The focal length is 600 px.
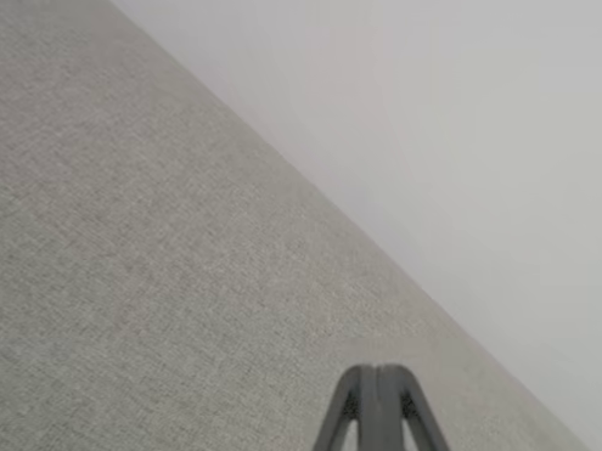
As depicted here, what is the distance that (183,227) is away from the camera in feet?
0.98

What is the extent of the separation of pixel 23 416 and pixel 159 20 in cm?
47.5

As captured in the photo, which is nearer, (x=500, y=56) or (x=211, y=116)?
(x=211, y=116)

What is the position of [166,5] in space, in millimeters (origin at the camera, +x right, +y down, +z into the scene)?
(-119, -200, 583)

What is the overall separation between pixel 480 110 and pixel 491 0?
0.317 feet

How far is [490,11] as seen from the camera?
1.709ft

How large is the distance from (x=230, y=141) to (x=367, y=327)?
0.15 metres

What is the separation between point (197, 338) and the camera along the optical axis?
25.3 cm

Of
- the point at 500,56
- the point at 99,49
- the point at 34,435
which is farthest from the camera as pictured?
the point at 500,56

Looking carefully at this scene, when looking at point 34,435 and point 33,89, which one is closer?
point 34,435

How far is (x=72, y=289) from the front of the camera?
0.761ft

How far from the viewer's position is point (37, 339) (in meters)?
0.21

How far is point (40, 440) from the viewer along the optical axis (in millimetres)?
185

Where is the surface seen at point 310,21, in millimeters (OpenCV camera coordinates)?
(11, -185, 564)

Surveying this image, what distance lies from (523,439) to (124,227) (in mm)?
288

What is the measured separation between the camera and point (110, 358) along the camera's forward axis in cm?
22.0

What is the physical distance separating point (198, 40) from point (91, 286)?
0.40m

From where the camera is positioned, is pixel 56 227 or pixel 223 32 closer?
pixel 56 227

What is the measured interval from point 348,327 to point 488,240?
0.34 m

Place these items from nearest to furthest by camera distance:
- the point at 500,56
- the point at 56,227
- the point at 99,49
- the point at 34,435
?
1. the point at 34,435
2. the point at 56,227
3. the point at 99,49
4. the point at 500,56

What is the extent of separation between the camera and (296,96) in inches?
23.45

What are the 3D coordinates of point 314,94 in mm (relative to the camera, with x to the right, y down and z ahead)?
(15, -126, 591)

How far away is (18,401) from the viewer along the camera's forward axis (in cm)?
19.0
